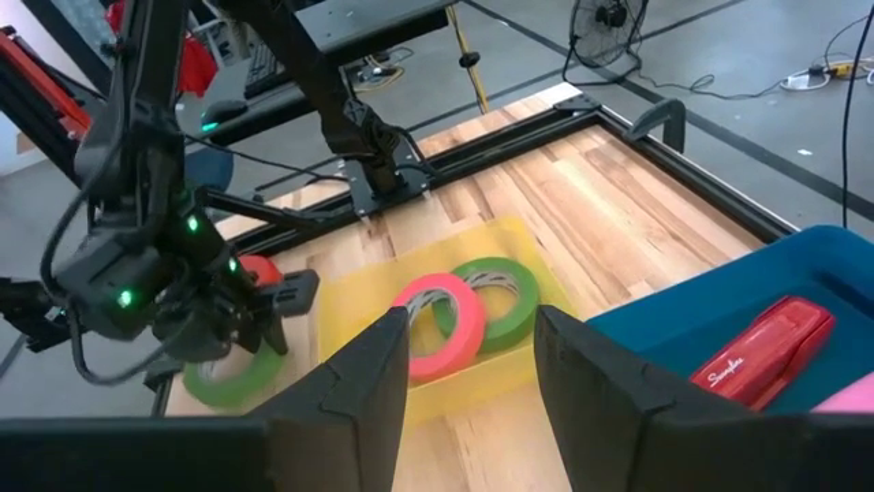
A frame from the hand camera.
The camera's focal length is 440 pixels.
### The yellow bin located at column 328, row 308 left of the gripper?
yes

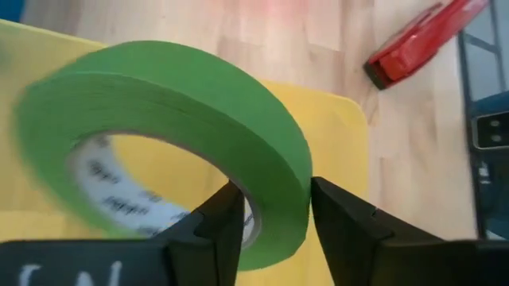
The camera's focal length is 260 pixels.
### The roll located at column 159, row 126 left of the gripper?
yes

